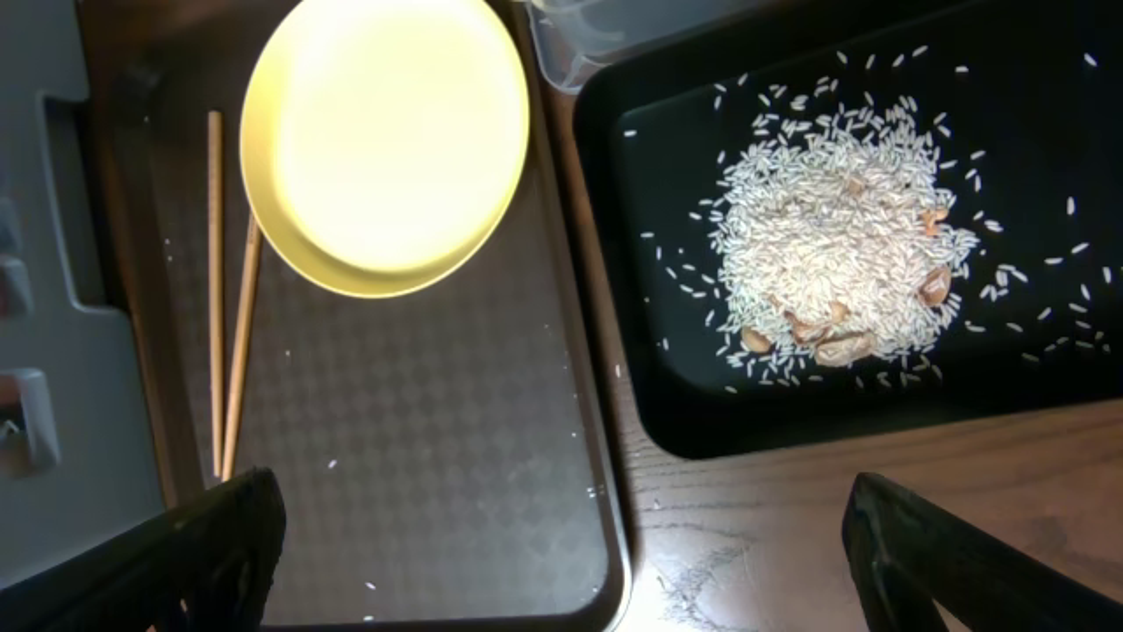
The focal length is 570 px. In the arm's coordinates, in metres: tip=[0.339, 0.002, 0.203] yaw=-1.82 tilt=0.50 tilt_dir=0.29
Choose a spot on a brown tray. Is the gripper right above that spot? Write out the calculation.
Brown tray: at (423, 429)
Going straight down, the gripper lands at: (667, 378)
Gap right in the image ≈ -0.143 m
Gap up in the image ≈ -0.034 m
Image right, in the arm's axes = (cos(yaw), sin(yaw)) = (cos(-1.82), sin(-1.82)) = (-0.247, -0.969)
Image up, in the arm's axes = (-sin(yaw), cos(yaw)) = (0.969, -0.247)
Move = gap right × image right + gap up × image up = -0.143 × (-0.247, -0.969) + (-0.034) × (0.969, -0.247) = (0.002, 0.147) m
Target = tip + move = (0.339, 0.002) + (0.002, 0.147) = (0.341, 0.149) m
Length of the move = √(0.002² + 0.147²) = 0.147 m
Lined up (within 0.02 m)? 0.147 ≥ 0.02, so no
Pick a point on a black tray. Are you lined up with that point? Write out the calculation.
Black tray: at (1027, 106)
Going straight down, the gripper lands at: (667, 378)
Gap right in the image ≈ 0.158 m
Gap up in the image ≈ 0.127 m
Image right, in the arm's axes = (cos(yaw), sin(yaw)) = (cos(-1.82), sin(-1.82)) = (-0.247, -0.969)
Image up, in the arm's axes = (-sin(yaw), cos(yaw)) = (0.969, -0.247)
Move = gap right × image right + gap up × image up = 0.158 × (-0.247, -0.969) + 0.127 × (0.969, -0.247) = (0.084, -0.184) m
Target = tip + move = (0.339, 0.002) + (0.084, -0.184) = (0.423, -0.182) m
Length of the move = √(0.084² + (-0.184)²) = 0.202 m
Lined up (within 0.02 m)? 0.202 ≥ 0.02, so no
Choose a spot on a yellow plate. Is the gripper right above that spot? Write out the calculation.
Yellow plate: at (388, 111)
Going straight down, the gripper lands at: (667, 378)
Gap right in the image ≈ -0.162 m
Gap up in the image ≈ 0.154 m
Image right, in the arm's axes = (cos(yaw), sin(yaw)) = (cos(-1.82), sin(-1.82)) = (-0.247, -0.969)
Image up, in the arm's axes = (-sin(yaw), cos(yaw)) = (0.969, -0.247)
Move = gap right × image right + gap up × image up = -0.162 × (-0.247, -0.969) + 0.154 × (0.969, -0.247) = (0.189, 0.119) m
Target = tip + move = (0.339, 0.002) + (0.189, 0.119) = (0.528, 0.121) m
Length of the move = √(0.189² + 0.119²) = 0.223 m
Lined up (within 0.02 m)? 0.223 ≥ 0.02, so no
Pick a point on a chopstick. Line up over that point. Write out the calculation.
Chopstick: at (213, 114)
Going straight down, the gripper lands at: (667, 378)
Gap right in the image ≈ -0.292 m
Gap up in the image ≈ 0.164 m
Image right, in the arm's axes = (cos(yaw), sin(yaw)) = (cos(-1.82), sin(-1.82)) = (-0.247, -0.969)
Image up, in the arm's axes = (-sin(yaw), cos(yaw)) = (0.969, -0.247)
Move = gap right × image right + gap up × image up = -0.292 × (-0.247, -0.969) + 0.164 × (0.969, -0.247) = (0.231, 0.242) m
Target = tip + move = (0.339, 0.002) + (0.231, 0.242) = (0.570, 0.244) m
Length of the move = √(0.231² + 0.242²) = 0.335 m
Lined up already (within 0.02 m)? 0.335 ≥ 0.02, so no
